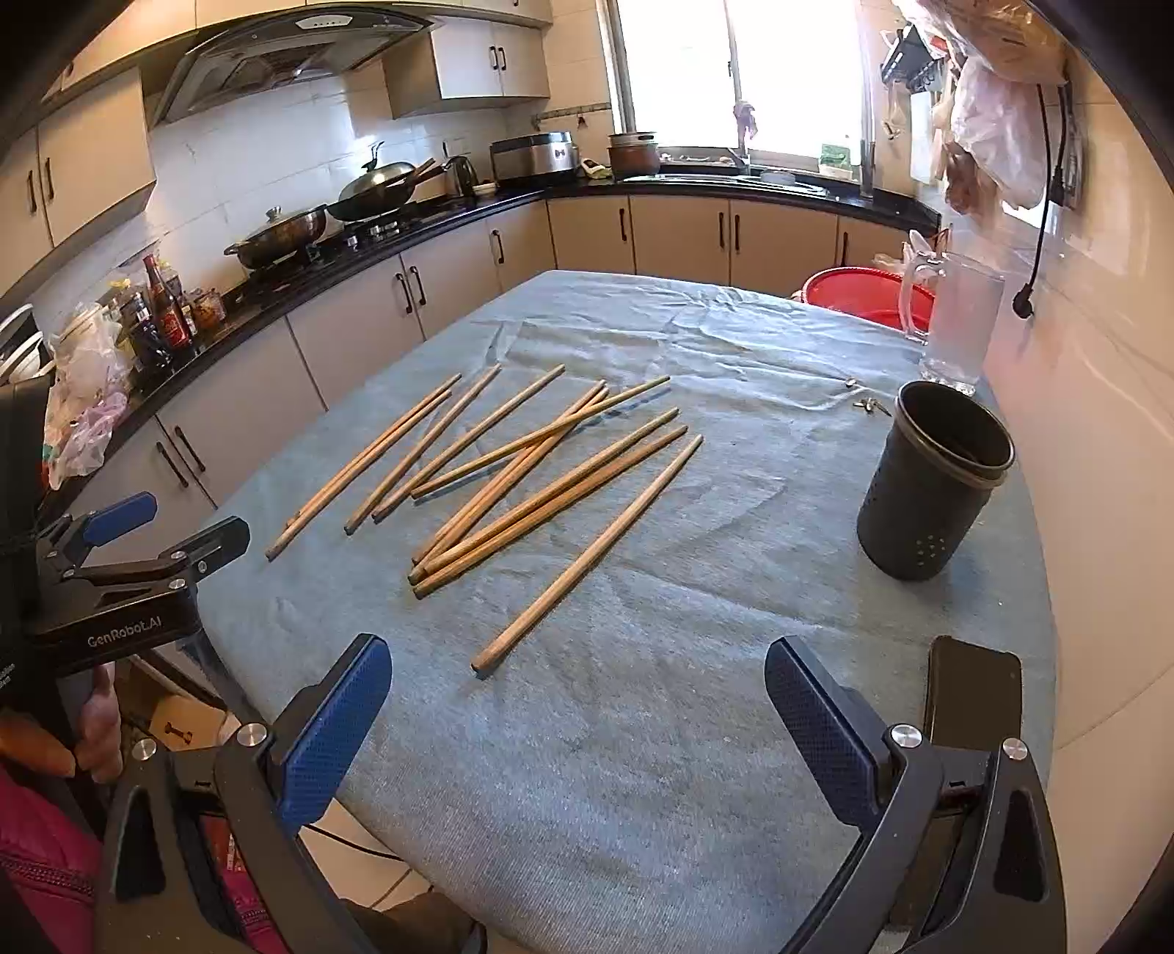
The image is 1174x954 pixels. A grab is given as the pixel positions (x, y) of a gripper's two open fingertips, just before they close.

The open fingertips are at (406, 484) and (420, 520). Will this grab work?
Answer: No

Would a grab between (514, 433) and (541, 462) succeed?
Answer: Yes

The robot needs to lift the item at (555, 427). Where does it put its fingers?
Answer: [[540, 423], [582, 442]]

